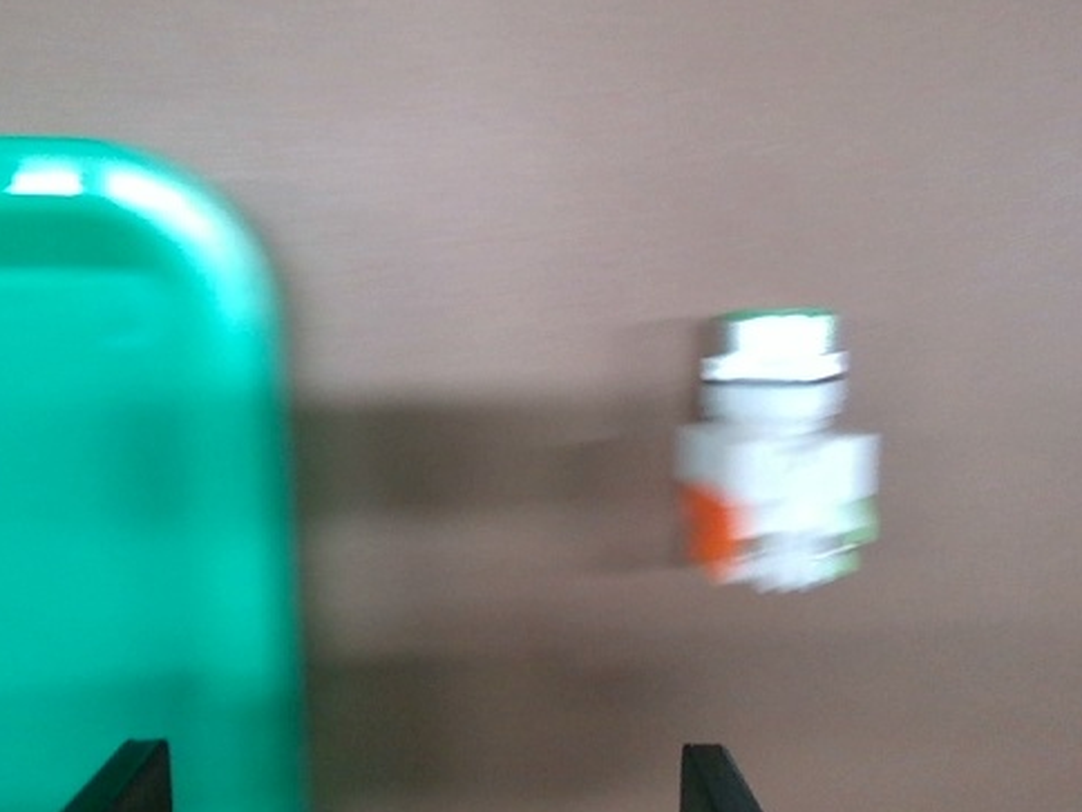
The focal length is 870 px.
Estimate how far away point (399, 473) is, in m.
0.217
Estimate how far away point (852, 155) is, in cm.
22.0
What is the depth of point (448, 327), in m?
0.214
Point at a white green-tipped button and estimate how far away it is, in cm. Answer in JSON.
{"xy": [779, 459], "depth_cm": 19.5}
